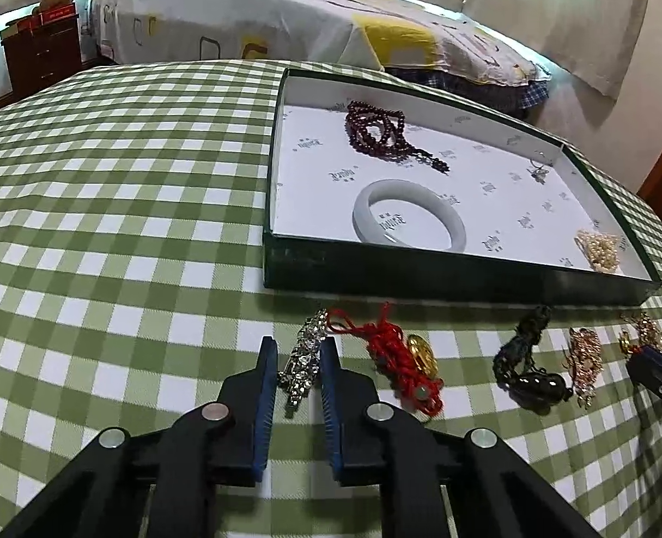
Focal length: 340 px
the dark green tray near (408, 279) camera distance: 14.9 cm
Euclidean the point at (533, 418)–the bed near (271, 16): 66.4 cm
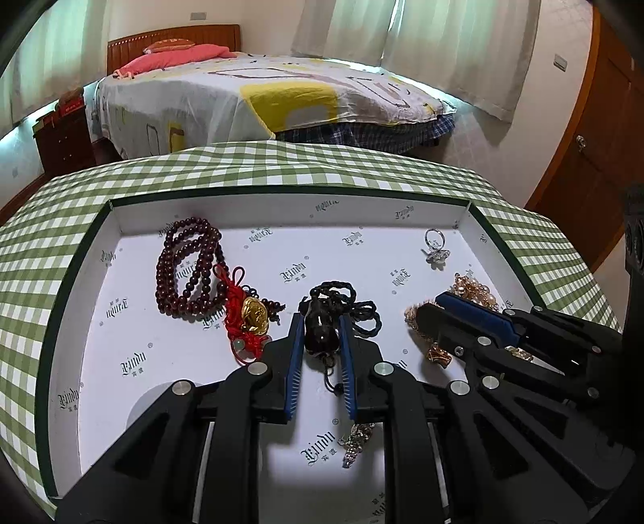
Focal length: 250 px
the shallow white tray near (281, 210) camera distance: 18.3 cm
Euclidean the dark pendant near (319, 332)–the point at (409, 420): 6.8 cm
